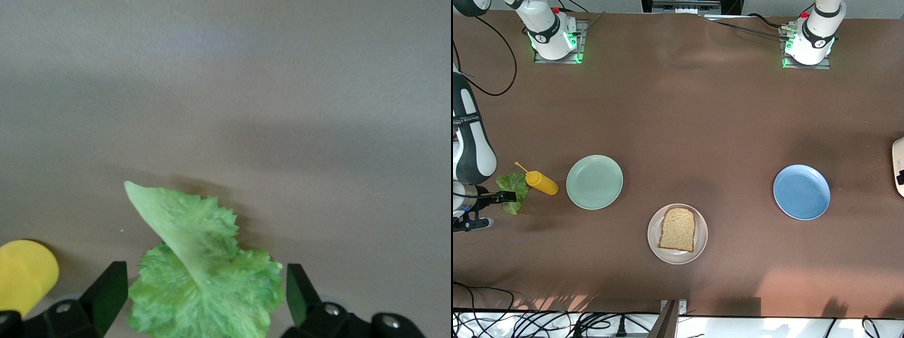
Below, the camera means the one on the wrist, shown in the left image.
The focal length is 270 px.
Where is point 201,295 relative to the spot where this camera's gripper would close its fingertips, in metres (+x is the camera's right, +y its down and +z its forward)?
(-0.007, 0.026, 0.021)

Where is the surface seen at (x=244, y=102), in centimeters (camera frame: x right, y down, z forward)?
(1.1, -4.2, 16.8)

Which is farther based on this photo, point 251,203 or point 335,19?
point 251,203

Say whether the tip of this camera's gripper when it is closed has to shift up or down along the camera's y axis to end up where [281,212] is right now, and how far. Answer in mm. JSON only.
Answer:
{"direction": "up", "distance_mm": 31}

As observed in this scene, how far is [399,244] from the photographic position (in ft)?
0.620

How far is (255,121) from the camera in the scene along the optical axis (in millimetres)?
171

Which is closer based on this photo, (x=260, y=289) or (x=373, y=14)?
(x=373, y=14)

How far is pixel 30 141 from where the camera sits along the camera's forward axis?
18.3 centimetres

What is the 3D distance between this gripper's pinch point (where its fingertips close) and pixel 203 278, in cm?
1.5

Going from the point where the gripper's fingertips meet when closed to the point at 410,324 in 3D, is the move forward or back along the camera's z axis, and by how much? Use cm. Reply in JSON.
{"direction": "back", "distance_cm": 6.9}

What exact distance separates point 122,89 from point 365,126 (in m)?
0.153

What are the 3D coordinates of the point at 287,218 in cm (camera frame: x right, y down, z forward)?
(4.1, 3.3, 18.8)

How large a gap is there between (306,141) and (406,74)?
0.224 ft

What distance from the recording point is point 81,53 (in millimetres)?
165

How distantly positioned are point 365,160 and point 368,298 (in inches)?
4.22

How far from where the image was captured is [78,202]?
193 millimetres

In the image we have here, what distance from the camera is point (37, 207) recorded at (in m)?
0.197

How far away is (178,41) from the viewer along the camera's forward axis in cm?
16.1

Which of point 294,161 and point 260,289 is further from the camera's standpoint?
point 260,289

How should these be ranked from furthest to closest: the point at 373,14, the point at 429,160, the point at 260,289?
the point at 260,289 > the point at 429,160 > the point at 373,14

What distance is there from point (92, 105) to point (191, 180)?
0.079 m

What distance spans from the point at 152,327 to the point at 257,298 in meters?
0.086

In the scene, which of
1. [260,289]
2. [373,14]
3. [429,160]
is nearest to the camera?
[373,14]

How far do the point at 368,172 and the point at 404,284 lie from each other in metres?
0.093

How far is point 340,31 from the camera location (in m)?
0.155

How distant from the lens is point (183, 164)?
181 mm

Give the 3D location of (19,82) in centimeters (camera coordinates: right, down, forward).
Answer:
(-13.2, -5.6, 17.2)
